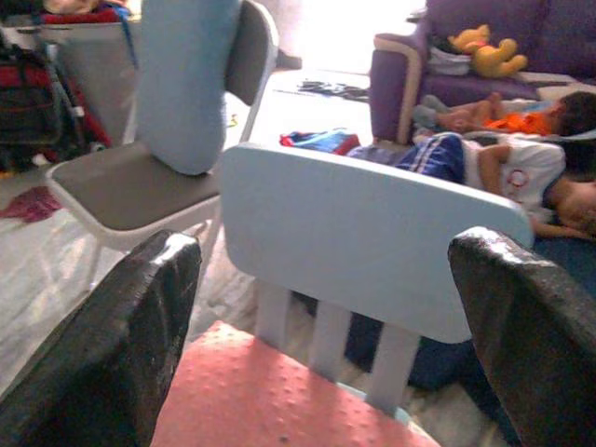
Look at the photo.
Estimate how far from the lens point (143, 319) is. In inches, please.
2.6 in or so.
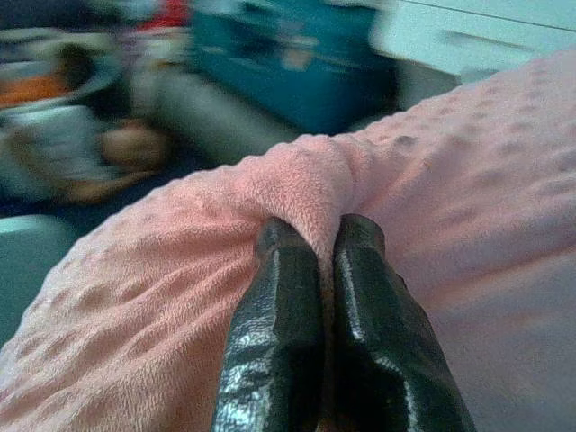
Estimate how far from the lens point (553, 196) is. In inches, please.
4.1 in or so.
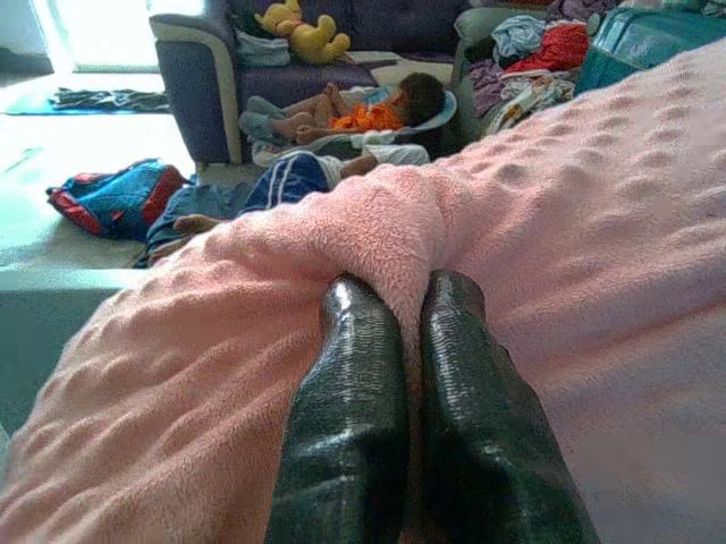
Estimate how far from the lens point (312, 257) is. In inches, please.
4.1 in or so.
